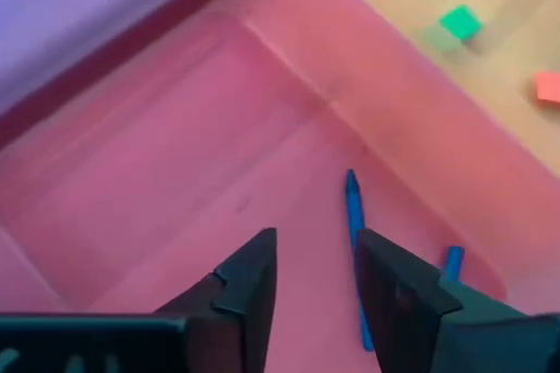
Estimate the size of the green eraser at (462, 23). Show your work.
True size ~ 2.0 cm
Endpoints: (451, 12), (474, 35)
Apparent size = sqrt((474 - 451)**2 + (35 - 12)**2) = 33 px
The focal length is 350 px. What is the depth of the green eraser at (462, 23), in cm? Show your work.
Depth = focal length * true size / apparent size = 350 * 2.0 / 33 = 21.2 cm
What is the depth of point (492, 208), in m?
0.160
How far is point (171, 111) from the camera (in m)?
0.189
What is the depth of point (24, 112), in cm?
17.4
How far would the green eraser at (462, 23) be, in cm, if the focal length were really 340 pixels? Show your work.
Depth = focal length * true size / apparent size = 340 * 2.0 / 33 = 20.6 cm
